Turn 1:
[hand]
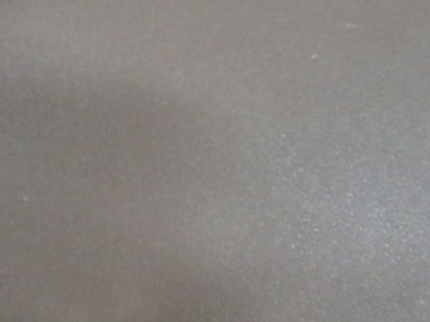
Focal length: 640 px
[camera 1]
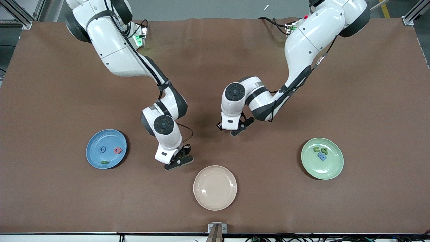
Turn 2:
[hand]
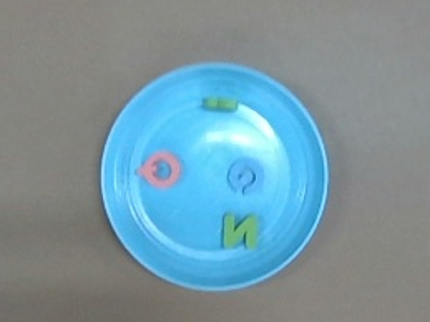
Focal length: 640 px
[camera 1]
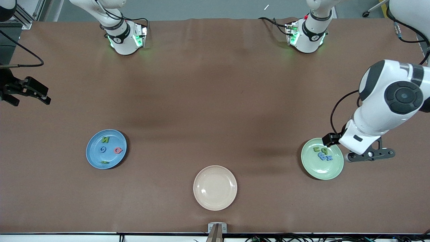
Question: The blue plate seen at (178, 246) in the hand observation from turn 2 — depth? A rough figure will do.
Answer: About 0.58 m

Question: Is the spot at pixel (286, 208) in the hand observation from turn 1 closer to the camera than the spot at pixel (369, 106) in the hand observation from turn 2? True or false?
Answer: True

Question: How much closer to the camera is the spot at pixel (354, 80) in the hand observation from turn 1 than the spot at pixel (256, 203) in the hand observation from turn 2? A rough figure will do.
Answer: 0.41 m

